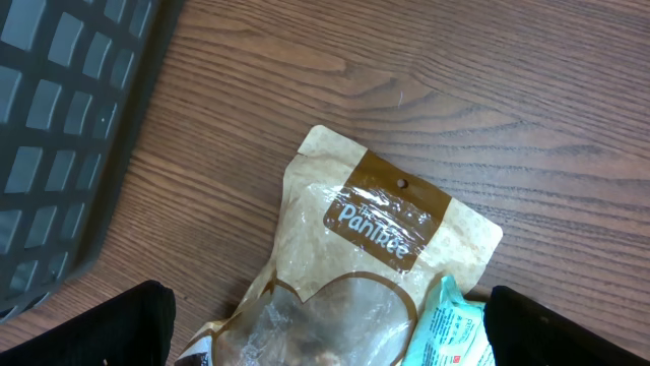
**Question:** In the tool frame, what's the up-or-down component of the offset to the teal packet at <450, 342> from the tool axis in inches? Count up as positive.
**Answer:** -4.2

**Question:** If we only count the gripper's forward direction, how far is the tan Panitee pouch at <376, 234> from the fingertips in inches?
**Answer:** 4.5

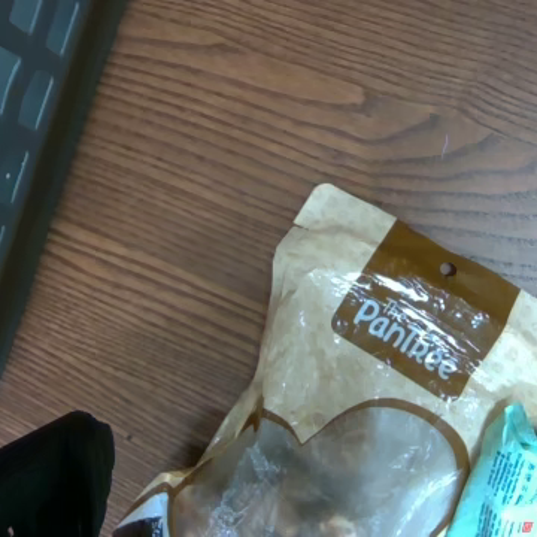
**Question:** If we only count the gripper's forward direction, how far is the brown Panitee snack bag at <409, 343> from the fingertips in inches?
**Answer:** 4.6

